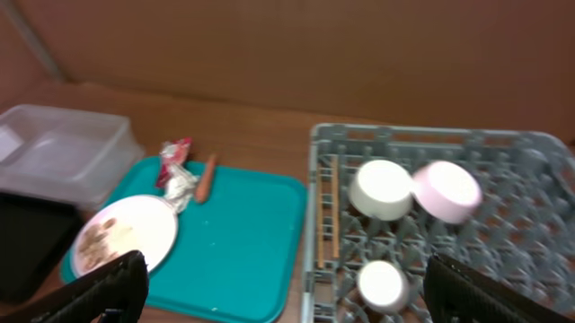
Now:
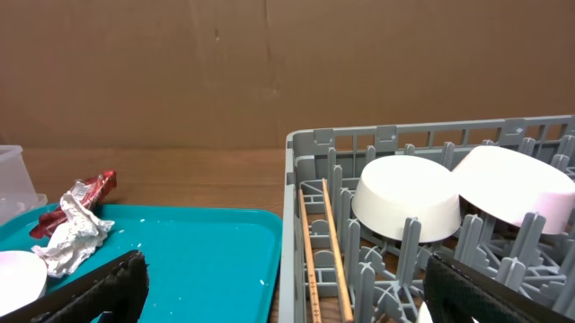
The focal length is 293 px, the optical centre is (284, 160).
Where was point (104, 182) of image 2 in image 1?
[187, 146]
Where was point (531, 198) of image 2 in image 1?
[448, 204]
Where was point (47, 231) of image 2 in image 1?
[163, 183]
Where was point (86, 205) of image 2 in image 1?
[181, 165]
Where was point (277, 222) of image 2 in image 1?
[302, 187]
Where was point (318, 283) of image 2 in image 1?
[323, 233]
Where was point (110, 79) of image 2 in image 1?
[168, 45]
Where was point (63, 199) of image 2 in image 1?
[169, 165]
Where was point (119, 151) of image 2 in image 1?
[177, 100]
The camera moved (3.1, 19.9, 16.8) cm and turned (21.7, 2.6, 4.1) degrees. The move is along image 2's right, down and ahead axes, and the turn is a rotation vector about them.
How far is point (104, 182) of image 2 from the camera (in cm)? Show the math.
Match in image 1: (187, 146)
Lens distortion: small
Without the rotation = (187, 146) rotated by (-21.7, -2.6, -4.1) degrees = (169, 270)
Shift in y = 270 - 182 = 88 px
Pixels from centre = 270 - 160 = 110 px
Depth = (focal length × move down - pixels from centre × move ahead) / shift = (293 × 19.9 - 110 × 16.8) / 88 = (5830.7 - 1848) / 88 = 3982.7 / 88 = 45.3 cm
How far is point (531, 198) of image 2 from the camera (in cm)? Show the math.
Match in image 1: (448, 204)
Lens distortion: small
Without the rotation = (448, 204) rotated by (-21.7, -2.6, -4.1) degrees = (458, 314)
Shift in y = 314 - 198 = 116 px
Pixels from centre = 314 - 160 = 154 px
Depth = (focal length × move down - pixels from centre × move ahead) / shift = (293 × 19.9 - 154 × 16.8) / 116 = (5830.7 - 2587.2) / 116 = 3243.5 / 116 = 28.0 cm
